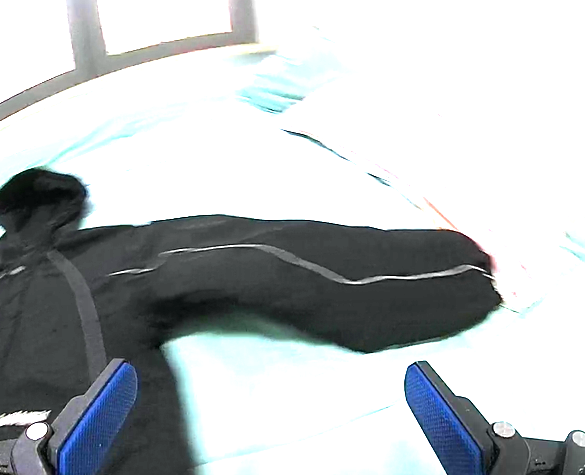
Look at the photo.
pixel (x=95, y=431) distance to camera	0.07 m
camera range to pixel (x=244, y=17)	0.96 m
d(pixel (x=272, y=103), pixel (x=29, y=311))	0.80 m
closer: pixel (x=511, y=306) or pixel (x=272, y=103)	pixel (x=511, y=306)
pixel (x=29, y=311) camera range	0.31 m
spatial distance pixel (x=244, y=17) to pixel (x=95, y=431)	1.25 m
